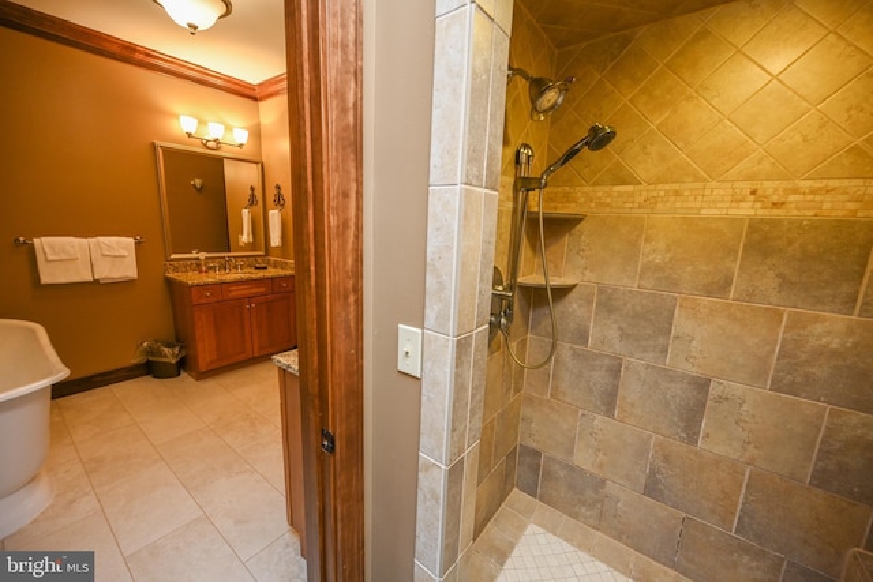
What does the granite countertop at [227, 276] measure lengthwise? (Unit: meters) 1.04 metres.
Need the wooden vanity cabinet at [233, 320]'s length. (Unit: meters) 1.00 metres.
Where along the depth axis is the granite countertop at [227, 276], counting from the camera? (Unit: meters) 3.33 metres.
